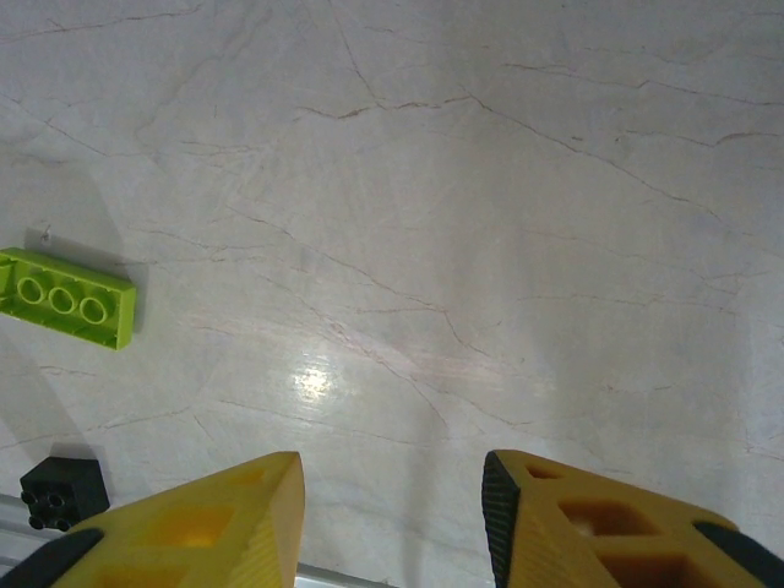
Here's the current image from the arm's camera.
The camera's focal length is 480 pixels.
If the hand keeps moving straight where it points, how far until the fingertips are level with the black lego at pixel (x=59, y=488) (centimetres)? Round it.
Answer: The black lego at pixel (x=59, y=488) lies ahead of the gripper tips, along the gripper axis, by 11 cm.
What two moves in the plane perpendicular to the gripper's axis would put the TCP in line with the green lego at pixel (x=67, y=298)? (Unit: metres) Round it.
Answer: The alignment correction needed for the green lego at pixel (x=67, y=298) in the end effector's frame is 0.15 m to the left and 0.03 m down.
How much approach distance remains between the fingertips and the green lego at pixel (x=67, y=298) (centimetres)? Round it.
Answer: Along the gripper's pointing direction, the green lego at pixel (x=67, y=298) lies ahead of the fingertips by 14 cm.
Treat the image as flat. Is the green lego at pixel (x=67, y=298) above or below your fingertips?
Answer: The green lego at pixel (x=67, y=298) appears above the fingertips in the image.
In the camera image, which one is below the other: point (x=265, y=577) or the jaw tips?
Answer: In the camera image, point (x=265, y=577) is below the jaw tips.
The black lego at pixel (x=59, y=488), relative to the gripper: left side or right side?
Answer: The lateral correction needed for the black lego at pixel (x=59, y=488) is to the left.
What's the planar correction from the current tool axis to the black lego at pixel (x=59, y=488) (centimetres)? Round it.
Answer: To center the black lego at pixel (x=59, y=488) on the tool axis, the gripper moves 17 cm to the left and 13 cm down.
